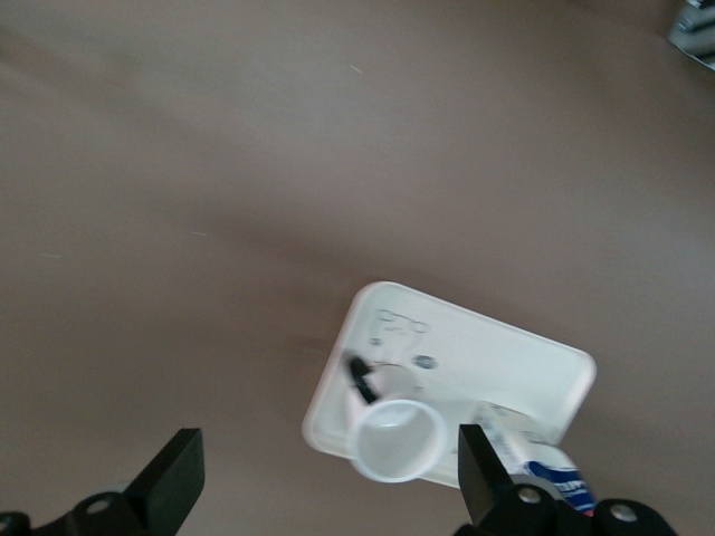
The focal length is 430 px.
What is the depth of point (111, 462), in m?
0.490
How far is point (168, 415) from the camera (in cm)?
48.3
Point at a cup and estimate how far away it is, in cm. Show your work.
Location: (396, 430)
Opposite edges: (397, 365), (397, 481)
Size in pixels = 481 − 365 = 116 px
Real size ≈ 12.2 cm
Depth = focal length × real size / size in pixels = 430 × 12.2 / 116 = 45.2 cm
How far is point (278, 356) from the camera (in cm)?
47.9
